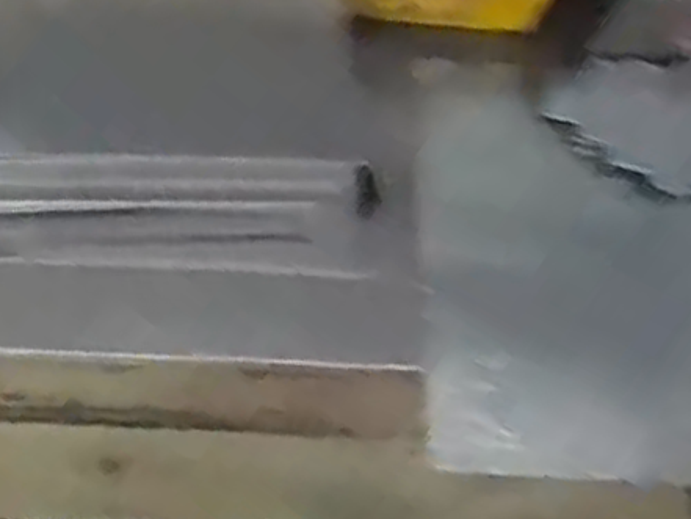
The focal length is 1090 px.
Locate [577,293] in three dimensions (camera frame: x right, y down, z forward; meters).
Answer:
(0.134, 0.019, 0.671)

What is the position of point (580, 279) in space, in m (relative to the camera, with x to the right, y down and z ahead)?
(0.136, 0.011, 0.671)

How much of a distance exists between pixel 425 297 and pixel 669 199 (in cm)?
16.0

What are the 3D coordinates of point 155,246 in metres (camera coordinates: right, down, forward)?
(-0.108, -0.007, 0.607)

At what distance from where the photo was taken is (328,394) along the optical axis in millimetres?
648

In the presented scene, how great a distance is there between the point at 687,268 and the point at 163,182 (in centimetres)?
31.7

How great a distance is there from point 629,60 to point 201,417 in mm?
352

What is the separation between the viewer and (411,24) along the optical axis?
2.306 ft

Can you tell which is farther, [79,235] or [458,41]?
[458,41]

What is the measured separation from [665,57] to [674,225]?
12.0 cm

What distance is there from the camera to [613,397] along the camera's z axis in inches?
25.51

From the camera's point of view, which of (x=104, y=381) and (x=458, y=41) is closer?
(x=104, y=381)

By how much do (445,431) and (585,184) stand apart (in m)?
0.18

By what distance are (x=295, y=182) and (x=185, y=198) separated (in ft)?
0.20

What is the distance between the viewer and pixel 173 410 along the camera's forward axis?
26.43 inches

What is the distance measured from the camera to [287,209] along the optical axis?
60.7 centimetres

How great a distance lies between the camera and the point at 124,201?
575 millimetres

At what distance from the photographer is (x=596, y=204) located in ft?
2.23

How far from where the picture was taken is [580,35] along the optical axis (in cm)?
70.9

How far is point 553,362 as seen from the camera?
0.65 m
